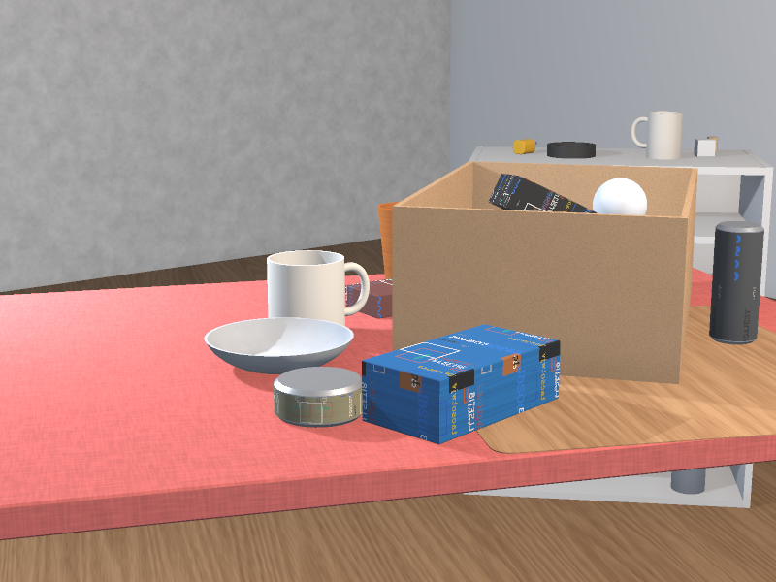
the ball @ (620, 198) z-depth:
1.50 m
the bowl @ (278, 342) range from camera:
1.36 m
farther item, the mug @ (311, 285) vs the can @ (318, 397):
the mug
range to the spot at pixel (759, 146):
4.27 m
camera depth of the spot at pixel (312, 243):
5.23 m
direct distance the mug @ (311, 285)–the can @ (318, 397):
0.29 m
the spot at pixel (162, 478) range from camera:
0.99 m
